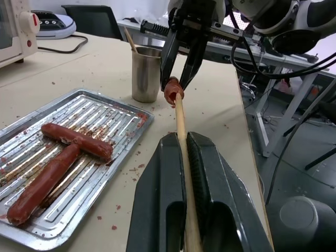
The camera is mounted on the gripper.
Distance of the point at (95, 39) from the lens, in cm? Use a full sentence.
The camera depth at the point at (95, 39) is 79 centimeters.
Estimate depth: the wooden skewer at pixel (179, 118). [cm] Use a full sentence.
The camera is separated from the wooden skewer at pixel (179, 118) by 13 centimeters.
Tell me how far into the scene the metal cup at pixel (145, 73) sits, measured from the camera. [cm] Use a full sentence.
In this image, the depth of the metal cup at pixel (145, 73) is roughly 36 centimeters.
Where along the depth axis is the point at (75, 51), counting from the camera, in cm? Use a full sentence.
From the look of it, the point at (75, 51) is 61 centimeters from the camera.
